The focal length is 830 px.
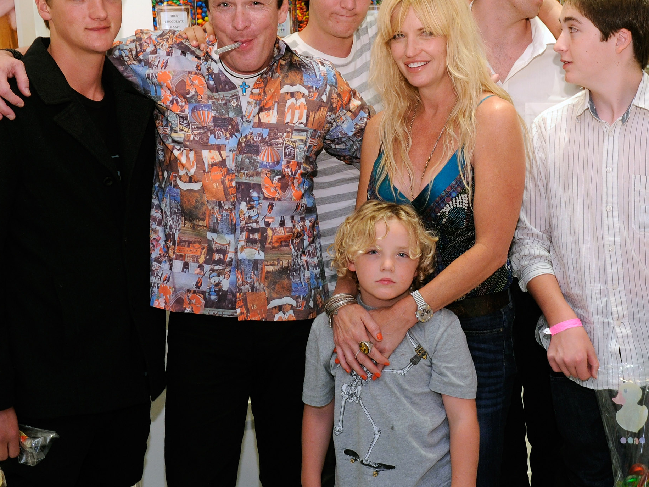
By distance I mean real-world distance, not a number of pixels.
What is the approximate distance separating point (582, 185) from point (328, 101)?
62cm

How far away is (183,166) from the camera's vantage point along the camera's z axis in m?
1.90

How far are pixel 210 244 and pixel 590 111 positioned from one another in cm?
91

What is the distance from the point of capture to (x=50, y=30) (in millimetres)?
1847

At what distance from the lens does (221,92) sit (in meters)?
1.91

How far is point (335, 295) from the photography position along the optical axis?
184 centimetres

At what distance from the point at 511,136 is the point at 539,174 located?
165 millimetres

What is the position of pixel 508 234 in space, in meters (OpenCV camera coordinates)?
(0.41, -0.02, 1.82)

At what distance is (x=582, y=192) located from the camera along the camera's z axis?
1.84 meters

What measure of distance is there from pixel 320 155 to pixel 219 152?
509 mm

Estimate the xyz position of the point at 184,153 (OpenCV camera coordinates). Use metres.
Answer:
(-0.32, -0.21, 1.89)

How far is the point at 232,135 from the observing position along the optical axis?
6.23ft

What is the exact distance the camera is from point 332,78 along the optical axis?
1994 mm

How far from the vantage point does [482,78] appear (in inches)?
73.5

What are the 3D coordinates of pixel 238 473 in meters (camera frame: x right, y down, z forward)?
(-0.25, 0.68, 2.47)

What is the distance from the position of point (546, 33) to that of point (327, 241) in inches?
35.1

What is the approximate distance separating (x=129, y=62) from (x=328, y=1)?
1.94ft

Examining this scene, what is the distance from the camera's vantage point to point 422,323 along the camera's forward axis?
5.87 ft
